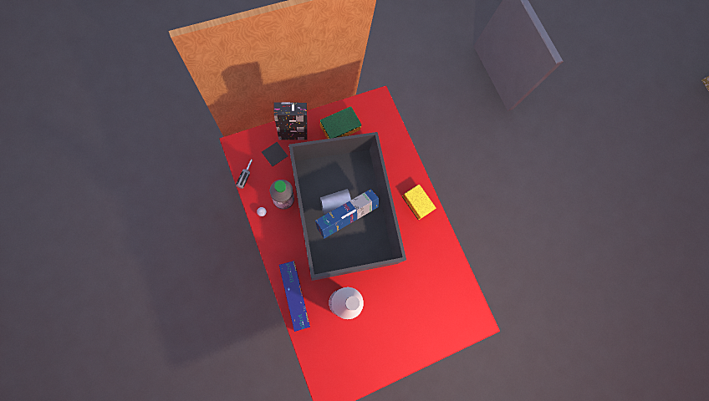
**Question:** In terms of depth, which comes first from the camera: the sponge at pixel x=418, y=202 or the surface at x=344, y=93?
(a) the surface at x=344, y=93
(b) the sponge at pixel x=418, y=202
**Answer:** (b) the sponge at pixel x=418, y=202

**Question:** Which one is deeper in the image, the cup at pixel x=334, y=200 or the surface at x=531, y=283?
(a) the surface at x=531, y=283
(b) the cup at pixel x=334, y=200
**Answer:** (a) the surface at x=531, y=283

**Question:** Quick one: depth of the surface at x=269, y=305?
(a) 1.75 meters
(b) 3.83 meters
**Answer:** (a) 1.75 meters

